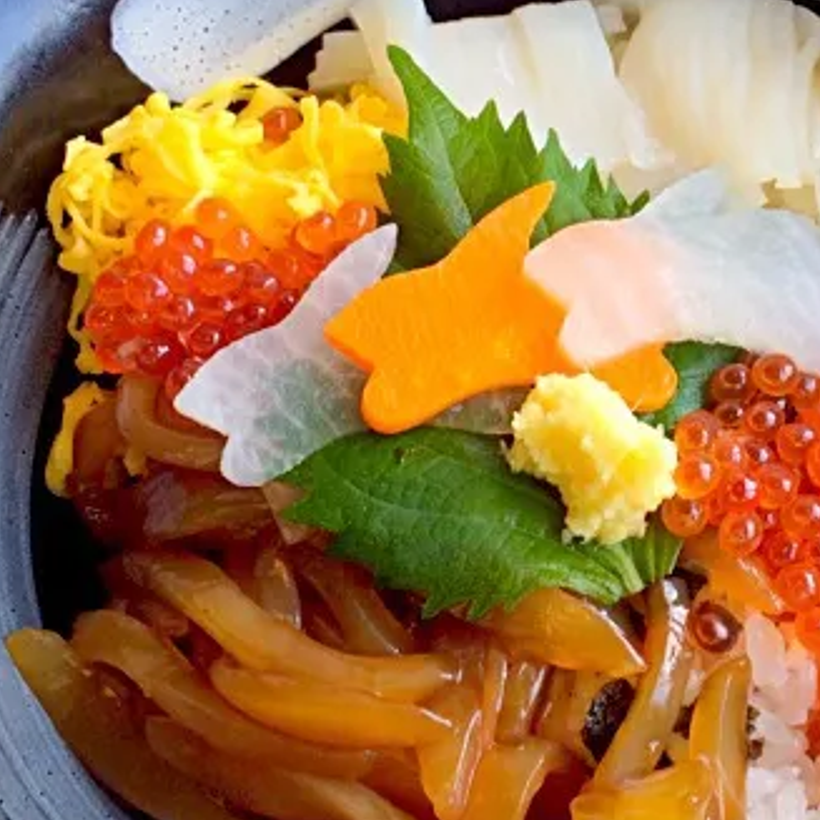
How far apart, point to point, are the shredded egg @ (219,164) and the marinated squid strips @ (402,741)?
93 mm
